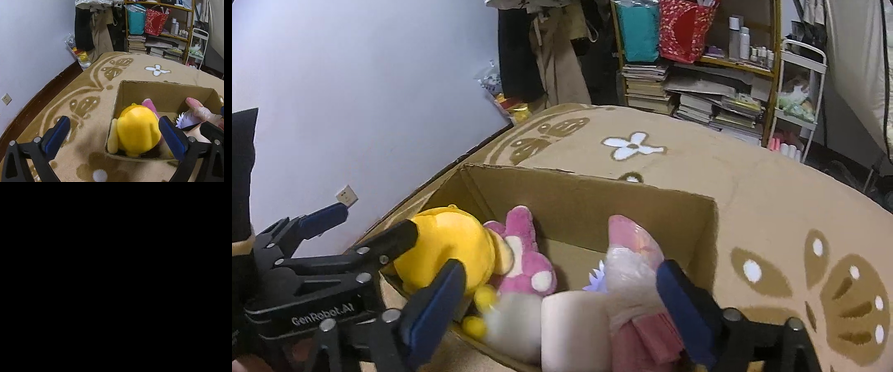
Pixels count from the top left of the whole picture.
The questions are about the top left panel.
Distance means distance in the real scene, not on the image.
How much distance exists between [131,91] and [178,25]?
1.10 meters

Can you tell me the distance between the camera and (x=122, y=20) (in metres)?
1.01

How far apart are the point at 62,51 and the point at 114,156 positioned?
1.19m

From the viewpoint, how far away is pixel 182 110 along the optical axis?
24.7 centimetres

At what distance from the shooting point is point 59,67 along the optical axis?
1089 mm

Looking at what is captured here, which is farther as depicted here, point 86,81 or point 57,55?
point 57,55

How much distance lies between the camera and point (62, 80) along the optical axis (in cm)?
116.2

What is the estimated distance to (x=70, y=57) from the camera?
1179 mm

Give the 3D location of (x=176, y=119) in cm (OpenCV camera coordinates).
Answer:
(16.4, 7.4, 22.5)

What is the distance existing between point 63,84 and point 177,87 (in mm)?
1231

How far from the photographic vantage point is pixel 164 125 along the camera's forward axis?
93mm

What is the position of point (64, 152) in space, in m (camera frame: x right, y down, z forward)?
(-0.120, 0.157, 0.214)

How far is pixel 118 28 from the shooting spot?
3.427ft

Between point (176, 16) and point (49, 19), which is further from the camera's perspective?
point (176, 16)

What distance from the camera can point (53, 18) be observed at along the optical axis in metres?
0.75

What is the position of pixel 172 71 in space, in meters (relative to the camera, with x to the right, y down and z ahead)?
(0.269, -0.085, 0.405)

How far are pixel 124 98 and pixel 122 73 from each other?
189 mm

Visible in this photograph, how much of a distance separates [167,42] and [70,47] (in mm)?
1065

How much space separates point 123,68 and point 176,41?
35.17 inches

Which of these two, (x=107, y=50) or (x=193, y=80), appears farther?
(x=107, y=50)

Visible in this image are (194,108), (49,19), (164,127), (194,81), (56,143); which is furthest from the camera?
(49,19)

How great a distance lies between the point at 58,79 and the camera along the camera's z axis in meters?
1.11

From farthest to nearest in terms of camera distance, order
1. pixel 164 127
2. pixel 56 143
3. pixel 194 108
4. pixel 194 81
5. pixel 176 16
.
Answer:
pixel 176 16 > pixel 194 81 > pixel 194 108 > pixel 164 127 > pixel 56 143
